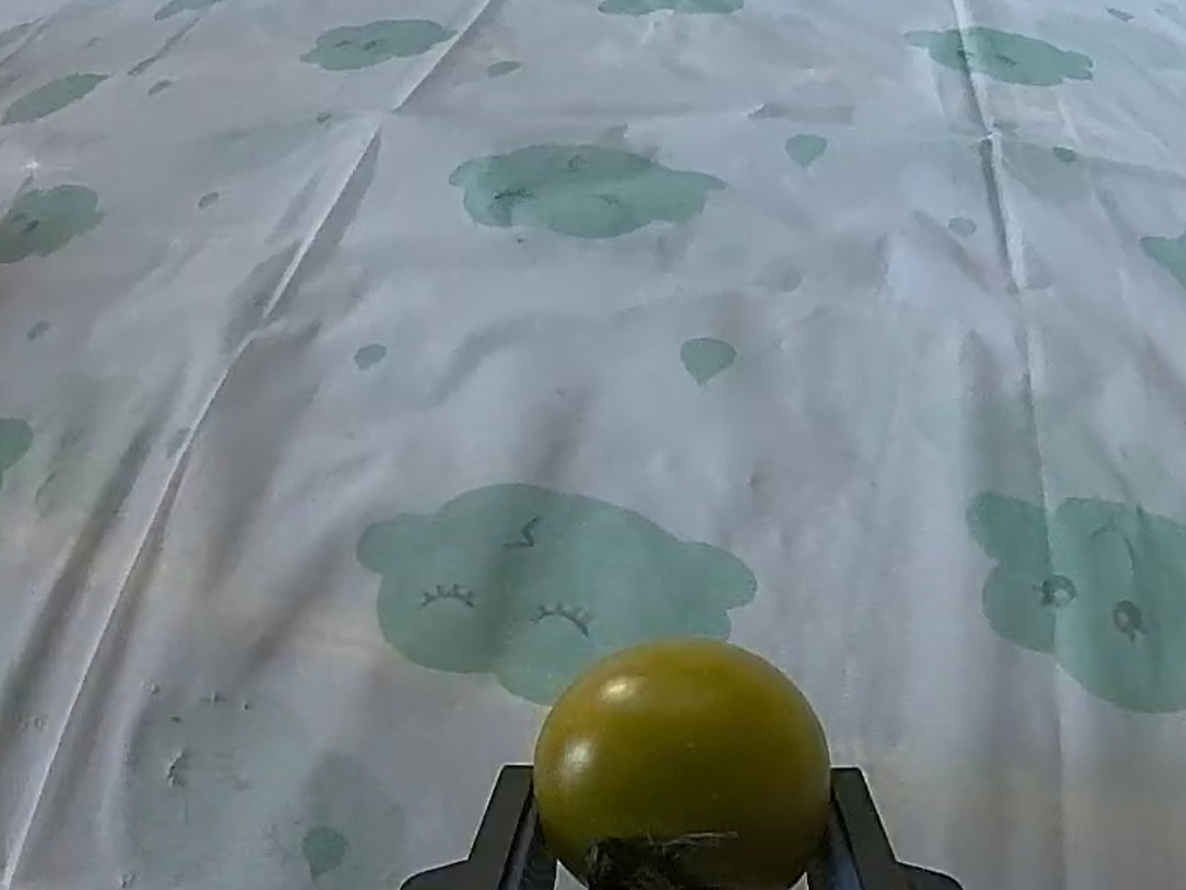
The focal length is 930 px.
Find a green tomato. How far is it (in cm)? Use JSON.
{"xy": [680, 761], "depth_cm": 10.1}
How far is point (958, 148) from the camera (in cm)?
23.8
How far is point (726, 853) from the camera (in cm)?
10.1
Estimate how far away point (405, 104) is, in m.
0.269
